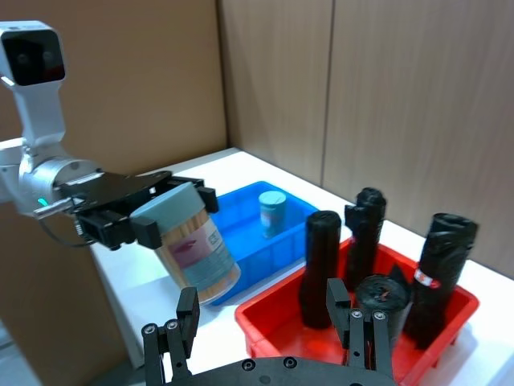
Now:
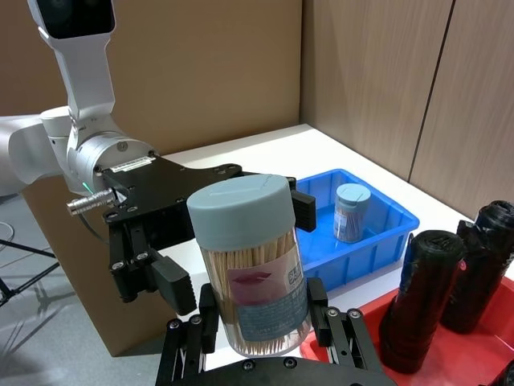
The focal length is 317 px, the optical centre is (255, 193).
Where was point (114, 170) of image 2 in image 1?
[69, 183]
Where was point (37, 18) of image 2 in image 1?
[6, 71]
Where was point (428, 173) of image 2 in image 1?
[334, 179]
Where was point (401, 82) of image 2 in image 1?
[304, 108]
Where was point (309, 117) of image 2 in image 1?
[236, 142]
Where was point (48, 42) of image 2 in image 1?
[17, 89]
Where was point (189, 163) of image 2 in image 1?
hidden
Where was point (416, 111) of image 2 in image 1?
[318, 130]
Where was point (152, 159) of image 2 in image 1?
[101, 174]
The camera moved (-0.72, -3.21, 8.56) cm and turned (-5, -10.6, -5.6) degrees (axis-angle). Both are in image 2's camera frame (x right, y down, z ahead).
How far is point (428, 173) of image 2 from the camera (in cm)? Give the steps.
Same point in image 1: (334, 179)
Lens distortion: small
With the camera's turn undone = (334, 179) rotated by (5, 10.6, 5.6) degrees = (403, 161)
Parallax in x = 403 - 428 = -25 px
Pixels from centre = 403 - 255 = 148 px
Depth = (focal length × move right - pixels from centre × move ahead) / parallax = (317 × (-0.72) - 148 × 8.56) / (-25) = (-228.24 - 1266.88) / (-25) = -1495.12 / (-25) = 59.8 cm
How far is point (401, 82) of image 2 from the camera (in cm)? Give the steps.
Same point in image 1: (304, 108)
Lens distortion: small
With the camera's turn undone = (304, 108) rotated by (5, 10.6, 5.6) degrees = (379, 81)
Parallax in x = 379 - 401 = -22 px
Pixels from centre = 379 - 255 = 124 px
Depth = (focal length × move right - pixels from centre × move ahead) / parallax = (317 × (-0.72) - 124 × 8.56) / (-22) = (-228.24 - 1061.44) / (-22) = -1289.68 / (-22) = 58.6 cm
